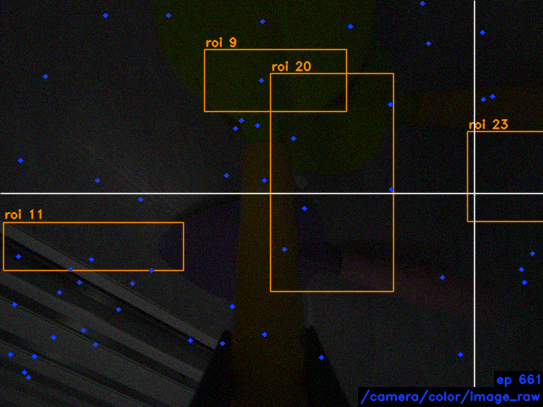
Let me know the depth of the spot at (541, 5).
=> Maybe 5.8 inches.
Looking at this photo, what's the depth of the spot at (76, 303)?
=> 6.7 inches or so.
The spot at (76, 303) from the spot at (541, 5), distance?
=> Best guess: 13.5 inches.
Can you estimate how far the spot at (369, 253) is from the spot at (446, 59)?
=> Looks like 4.9 inches.
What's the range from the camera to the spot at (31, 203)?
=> That's 5.7 inches.
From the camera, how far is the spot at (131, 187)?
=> 5.9 inches, roughly.
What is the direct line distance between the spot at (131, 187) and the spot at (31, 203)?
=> Straight line: 2.3 inches.
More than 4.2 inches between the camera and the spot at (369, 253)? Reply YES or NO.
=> YES.
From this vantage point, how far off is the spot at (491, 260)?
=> It's about 7.6 inches away.
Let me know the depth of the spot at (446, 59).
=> 5.9 inches.
